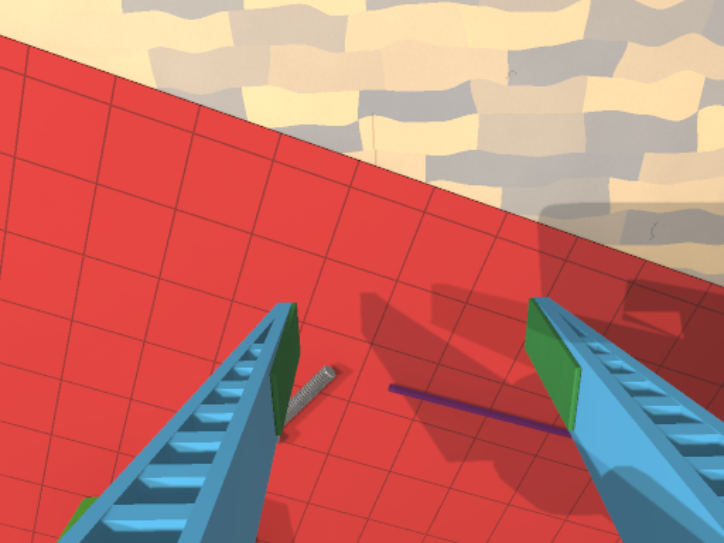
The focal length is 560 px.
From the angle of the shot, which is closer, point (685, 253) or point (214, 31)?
point (214, 31)

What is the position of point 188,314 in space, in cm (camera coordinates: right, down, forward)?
(-6.4, 1.6, 21.0)

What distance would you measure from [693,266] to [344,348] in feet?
0.433

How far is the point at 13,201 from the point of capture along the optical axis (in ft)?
0.636

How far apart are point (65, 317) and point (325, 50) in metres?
0.135

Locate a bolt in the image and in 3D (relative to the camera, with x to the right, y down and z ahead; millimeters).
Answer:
[308,392], at (-20, 46, 213)

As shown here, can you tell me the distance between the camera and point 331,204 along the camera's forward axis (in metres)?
0.195

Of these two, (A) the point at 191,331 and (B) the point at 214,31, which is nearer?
(B) the point at 214,31

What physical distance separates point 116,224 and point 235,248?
42mm

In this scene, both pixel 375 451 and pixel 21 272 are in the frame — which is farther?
pixel 375 451

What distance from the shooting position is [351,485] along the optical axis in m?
0.239

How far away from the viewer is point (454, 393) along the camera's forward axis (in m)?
0.222

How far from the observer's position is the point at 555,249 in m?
0.201

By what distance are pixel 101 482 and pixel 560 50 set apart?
0.796ft

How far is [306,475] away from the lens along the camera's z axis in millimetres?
237

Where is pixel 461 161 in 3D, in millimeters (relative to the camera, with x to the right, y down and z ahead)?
(34, -37, 192)

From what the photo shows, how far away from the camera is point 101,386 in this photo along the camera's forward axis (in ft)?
0.724

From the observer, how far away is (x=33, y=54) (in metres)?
0.177
